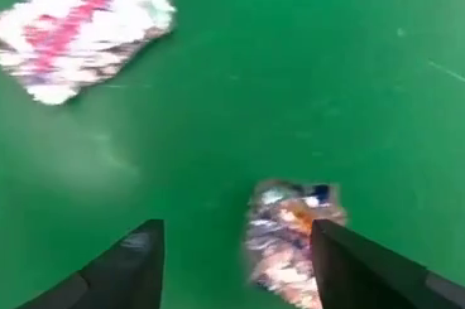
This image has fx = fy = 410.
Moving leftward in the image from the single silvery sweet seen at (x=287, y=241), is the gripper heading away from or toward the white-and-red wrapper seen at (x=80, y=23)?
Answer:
toward
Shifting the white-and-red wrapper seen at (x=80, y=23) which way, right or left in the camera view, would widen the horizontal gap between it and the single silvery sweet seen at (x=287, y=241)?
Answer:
left
